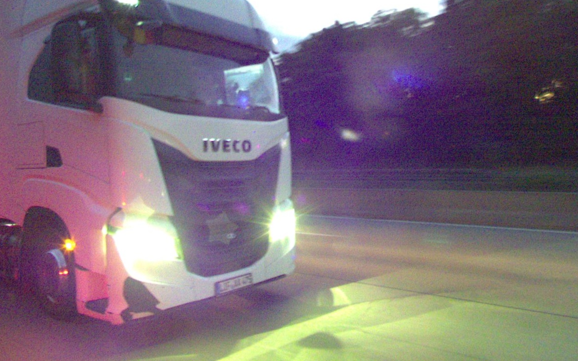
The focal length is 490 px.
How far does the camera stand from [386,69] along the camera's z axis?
4075 cm

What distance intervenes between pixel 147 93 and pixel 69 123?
1354 millimetres

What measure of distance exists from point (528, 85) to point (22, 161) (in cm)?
3504

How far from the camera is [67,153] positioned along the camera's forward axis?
18.6 ft

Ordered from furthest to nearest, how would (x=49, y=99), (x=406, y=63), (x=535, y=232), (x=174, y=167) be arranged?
(x=406, y=63)
(x=535, y=232)
(x=174, y=167)
(x=49, y=99)

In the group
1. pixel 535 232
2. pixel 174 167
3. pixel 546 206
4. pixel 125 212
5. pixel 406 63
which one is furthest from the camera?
pixel 406 63

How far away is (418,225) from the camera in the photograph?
1254 cm

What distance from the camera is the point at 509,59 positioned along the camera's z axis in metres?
34.5

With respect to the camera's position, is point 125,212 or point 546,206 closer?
point 125,212

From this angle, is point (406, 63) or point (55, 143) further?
point (406, 63)

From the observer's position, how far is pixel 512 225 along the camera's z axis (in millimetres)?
12221

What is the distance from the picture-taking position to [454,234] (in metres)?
10.8

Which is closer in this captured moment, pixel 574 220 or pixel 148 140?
pixel 148 140

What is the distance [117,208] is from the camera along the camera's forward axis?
6.14 metres

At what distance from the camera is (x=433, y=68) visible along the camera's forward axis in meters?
37.3

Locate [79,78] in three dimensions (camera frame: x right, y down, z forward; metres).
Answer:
(-3.37, -1.59, 7.55)

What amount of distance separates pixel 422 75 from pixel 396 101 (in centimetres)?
287

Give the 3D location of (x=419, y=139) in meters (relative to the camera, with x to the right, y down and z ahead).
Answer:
(10.80, -3.30, 41.09)

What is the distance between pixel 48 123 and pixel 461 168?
3623 centimetres

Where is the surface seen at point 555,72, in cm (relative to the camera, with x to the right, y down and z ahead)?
(1764, -698, 3306)

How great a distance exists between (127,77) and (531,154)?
34504 mm

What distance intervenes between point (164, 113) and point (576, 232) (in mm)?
9186

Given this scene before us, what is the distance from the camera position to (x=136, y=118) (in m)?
6.43
